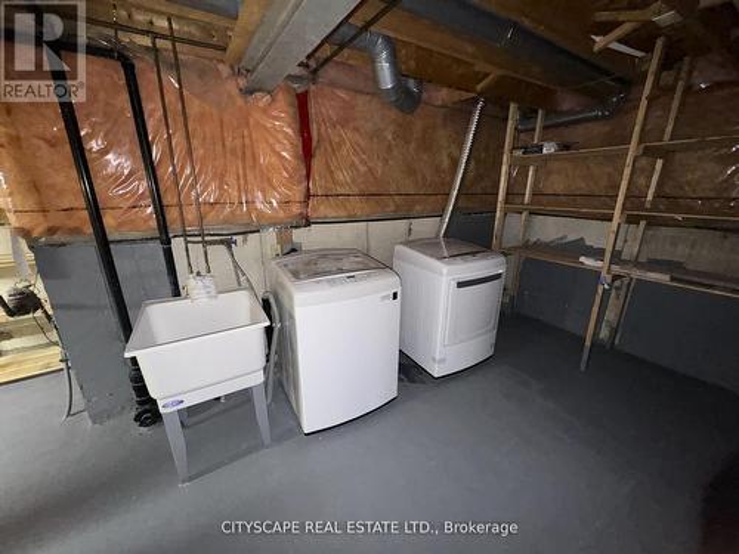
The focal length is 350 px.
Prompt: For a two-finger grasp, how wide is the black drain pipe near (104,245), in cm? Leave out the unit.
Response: 6.4

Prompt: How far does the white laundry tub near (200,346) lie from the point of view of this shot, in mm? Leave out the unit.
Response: 1415

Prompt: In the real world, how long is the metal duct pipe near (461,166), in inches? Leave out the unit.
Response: 42.8

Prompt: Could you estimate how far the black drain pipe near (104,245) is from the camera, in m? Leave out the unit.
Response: 1.679

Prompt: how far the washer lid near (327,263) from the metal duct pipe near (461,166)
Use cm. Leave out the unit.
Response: 140.8

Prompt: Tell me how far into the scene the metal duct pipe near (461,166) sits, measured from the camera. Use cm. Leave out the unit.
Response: 265.0

